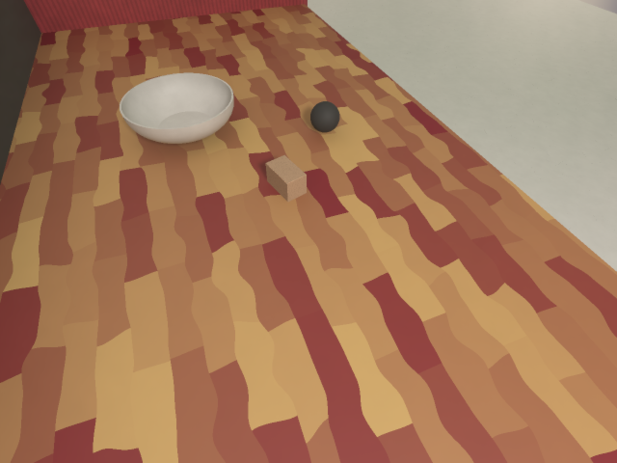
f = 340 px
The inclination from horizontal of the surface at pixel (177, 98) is 40°.
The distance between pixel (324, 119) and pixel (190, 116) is 32.8 centimetres.
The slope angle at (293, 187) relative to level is 89°.
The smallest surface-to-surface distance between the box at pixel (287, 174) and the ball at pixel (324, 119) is 14.3 centimetres.
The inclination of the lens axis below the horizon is 50°.
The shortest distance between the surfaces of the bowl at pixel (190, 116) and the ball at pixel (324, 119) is 17.1 centimetres.
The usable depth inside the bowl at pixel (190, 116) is 6.7 centimetres.
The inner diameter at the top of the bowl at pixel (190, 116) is 22.9 centimetres.
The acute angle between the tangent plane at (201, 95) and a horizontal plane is 44°.
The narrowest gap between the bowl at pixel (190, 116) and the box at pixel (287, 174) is 15.7 centimetres.
